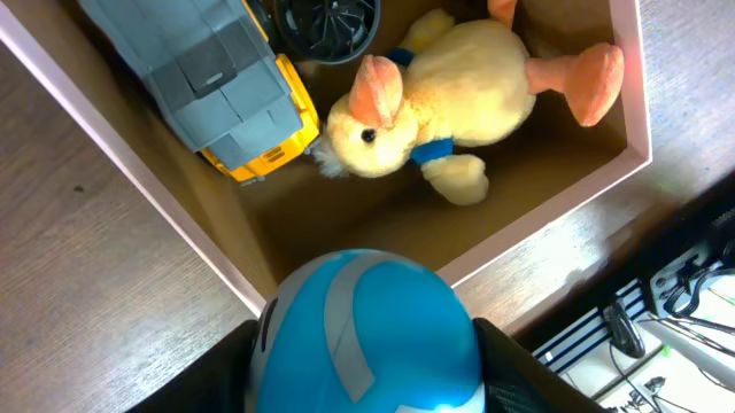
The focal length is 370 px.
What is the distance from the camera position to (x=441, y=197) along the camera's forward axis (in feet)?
0.752

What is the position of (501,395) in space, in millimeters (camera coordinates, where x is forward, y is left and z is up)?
(73, -26, -37)

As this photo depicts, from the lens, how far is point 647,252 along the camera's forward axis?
355 millimetres

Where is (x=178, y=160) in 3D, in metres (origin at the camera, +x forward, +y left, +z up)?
(0.157, 0.080, 0.020)

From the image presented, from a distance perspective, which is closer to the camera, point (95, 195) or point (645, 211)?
point (95, 195)

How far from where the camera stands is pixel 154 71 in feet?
0.439

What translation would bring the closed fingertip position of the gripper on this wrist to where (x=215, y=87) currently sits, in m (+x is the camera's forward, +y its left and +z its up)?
(0.036, 0.053, 0.076)

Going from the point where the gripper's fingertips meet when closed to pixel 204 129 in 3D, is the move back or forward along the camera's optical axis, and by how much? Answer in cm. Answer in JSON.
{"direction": "forward", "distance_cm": 3.9}

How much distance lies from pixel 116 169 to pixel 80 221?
0.126ft

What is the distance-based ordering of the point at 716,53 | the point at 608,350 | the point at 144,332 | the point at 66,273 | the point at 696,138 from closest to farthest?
1. the point at 66,273
2. the point at 144,332
3. the point at 716,53
4. the point at 696,138
5. the point at 608,350

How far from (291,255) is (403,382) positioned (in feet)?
0.613

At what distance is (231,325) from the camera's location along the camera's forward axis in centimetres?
26.4

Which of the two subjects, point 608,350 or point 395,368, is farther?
point 608,350

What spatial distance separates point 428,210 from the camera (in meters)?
0.225

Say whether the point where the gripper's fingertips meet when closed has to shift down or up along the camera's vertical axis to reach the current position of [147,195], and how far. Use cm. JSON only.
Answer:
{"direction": "up", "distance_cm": 3.8}

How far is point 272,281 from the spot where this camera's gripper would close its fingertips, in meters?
0.102

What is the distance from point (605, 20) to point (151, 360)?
1.062ft

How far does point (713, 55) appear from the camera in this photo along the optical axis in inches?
11.35

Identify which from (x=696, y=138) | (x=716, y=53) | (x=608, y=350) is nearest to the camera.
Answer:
(x=716, y=53)

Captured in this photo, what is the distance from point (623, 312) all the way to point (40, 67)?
43.3cm

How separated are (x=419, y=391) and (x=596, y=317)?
362mm

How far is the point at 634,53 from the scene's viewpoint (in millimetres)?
144

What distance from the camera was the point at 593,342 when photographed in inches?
14.73

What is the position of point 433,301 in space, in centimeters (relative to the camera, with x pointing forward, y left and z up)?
(8.2, -1.4, -2.1)

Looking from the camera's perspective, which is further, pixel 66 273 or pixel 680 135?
pixel 680 135

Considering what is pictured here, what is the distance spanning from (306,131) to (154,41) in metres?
0.069

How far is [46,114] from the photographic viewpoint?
187 millimetres
